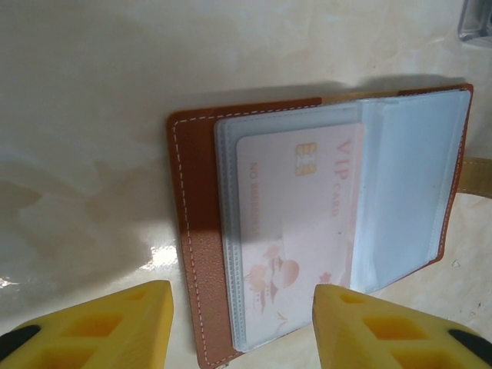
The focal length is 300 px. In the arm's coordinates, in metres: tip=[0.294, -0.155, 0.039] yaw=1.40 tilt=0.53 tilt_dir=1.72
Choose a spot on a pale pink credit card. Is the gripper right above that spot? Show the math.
Pale pink credit card: pixel (297, 176)
Going straight down, the gripper lands at: (215, 264)
Gap right in the picture ≈ 0.031 m
Gap up in the picture ≈ 0.032 m
Picture right, in the arm's axes = (cos(yaw), sin(yaw)) = (cos(1.40), sin(1.40)) = (0.170, 0.985)
Picture up, in the arm's axes = (-sin(yaw), cos(yaw)) = (-0.985, 0.170)
Move = gap right × picture right + gap up × picture up = 0.031 × (0.170, 0.985) + 0.032 × (-0.985, 0.170) = (-0.026, 0.036) m
Goal = tip + move = (0.294, -0.155) + (-0.026, 0.036) = (0.268, -0.119) m
Length of the move = √((-0.026)² + 0.036²) = 0.044 m
Lined up (within 0.02 m)? 0.044 ≥ 0.02, so no
